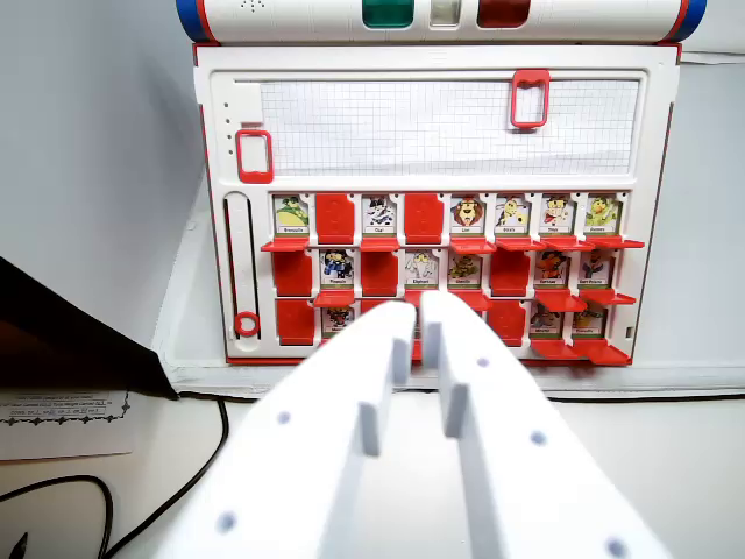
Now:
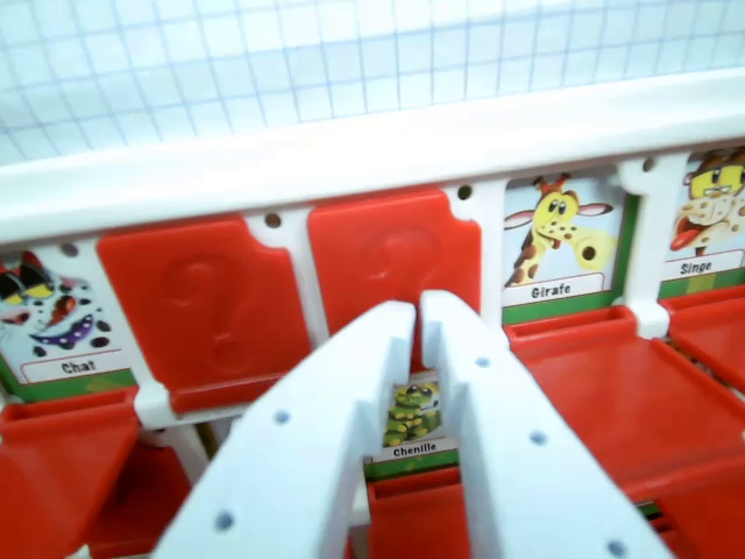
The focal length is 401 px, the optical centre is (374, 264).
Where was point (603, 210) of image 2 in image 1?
[523, 207]
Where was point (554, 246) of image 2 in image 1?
[510, 216]
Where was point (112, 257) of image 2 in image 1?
[406, 198]
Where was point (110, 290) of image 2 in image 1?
[400, 206]
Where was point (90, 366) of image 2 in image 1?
[381, 230]
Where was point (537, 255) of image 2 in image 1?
[505, 218]
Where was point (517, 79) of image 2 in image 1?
[500, 172]
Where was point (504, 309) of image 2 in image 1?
[494, 233]
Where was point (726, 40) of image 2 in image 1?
[550, 168]
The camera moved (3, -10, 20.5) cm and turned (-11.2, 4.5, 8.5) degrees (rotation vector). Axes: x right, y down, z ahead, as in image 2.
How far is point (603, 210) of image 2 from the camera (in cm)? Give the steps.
Same point in image 1: (523, 207)
Lens distortion: small
Without the rotation = (523, 207) rotated by (11.2, -4.5, -8.5) degrees = (479, 106)
Disparity in x = 479 - 603 = -124 px
Pixels from centre = 479 - 374 = 105 px
Depth = (focal length * move right - pixels from centre * move ahead) / disparity = (401 * 3 - 105 * 20.5) / (-124) = (1203 - 2152.5) / (-124) = -949.5 / (-124) = 7.7 cm
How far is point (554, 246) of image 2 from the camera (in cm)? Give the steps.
Same point in image 1: (510, 216)
Lens distortion: small
Without the rotation = (510, 216) rotated by (11.2, -4.5, -8.5) degrees = (467, 118)
Disparity in y = 118 - 246 = -128 px
Pixels from centre = 118 - 264 = -146 px
Depth = (focal length * move down - pixels from centre * move ahead) / disparity = (401 * (-10) - (-146) * 20.5) / (-128) = (-4010 - (-2993)) / (-128) = -1017 / (-128) = 7.9 cm
